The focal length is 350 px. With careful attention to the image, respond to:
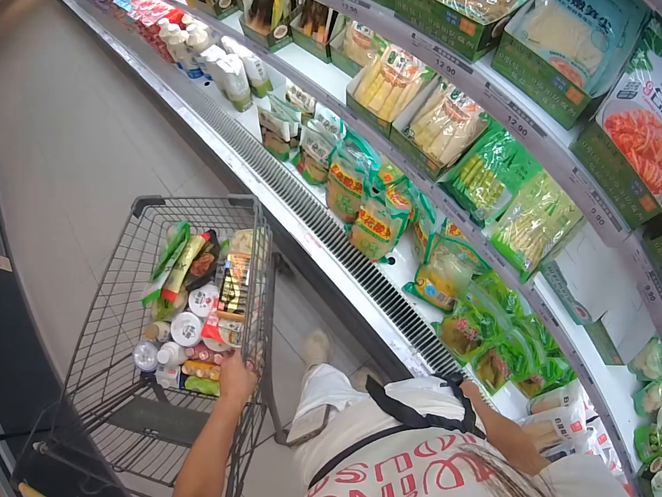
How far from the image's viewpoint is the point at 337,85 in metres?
0.785

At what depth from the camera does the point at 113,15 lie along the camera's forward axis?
1.379 metres

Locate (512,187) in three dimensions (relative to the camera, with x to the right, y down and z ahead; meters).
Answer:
(0.371, -0.125, 0.624)

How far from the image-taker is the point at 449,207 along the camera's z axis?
69.1 cm

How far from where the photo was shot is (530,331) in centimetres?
82.1

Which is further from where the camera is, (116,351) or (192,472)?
(116,351)

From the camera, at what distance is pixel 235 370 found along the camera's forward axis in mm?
596

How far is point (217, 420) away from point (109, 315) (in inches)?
19.10

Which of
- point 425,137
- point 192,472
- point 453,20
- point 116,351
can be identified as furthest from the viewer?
point 116,351

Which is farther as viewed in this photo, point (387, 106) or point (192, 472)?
point (387, 106)

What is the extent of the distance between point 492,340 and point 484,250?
31.3 centimetres

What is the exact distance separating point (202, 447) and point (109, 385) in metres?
0.554

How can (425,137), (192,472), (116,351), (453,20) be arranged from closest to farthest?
(453,20) < (192,472) < (425,137) < (116,351)

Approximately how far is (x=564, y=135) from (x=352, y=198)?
66.3cm

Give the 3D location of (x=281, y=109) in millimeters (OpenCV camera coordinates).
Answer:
(-138, -428, 999)

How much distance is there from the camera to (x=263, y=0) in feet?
2.252

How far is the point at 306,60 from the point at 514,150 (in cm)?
55.4

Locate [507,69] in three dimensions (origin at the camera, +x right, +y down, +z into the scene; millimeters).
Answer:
(239, -231, 366)

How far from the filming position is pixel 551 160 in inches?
14.52

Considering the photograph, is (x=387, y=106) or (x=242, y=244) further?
(x=242, y=244)

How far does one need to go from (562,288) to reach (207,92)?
131.4 centimetres

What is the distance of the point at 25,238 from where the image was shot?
1653 millimetres

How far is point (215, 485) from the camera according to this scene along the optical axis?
0.396 metres
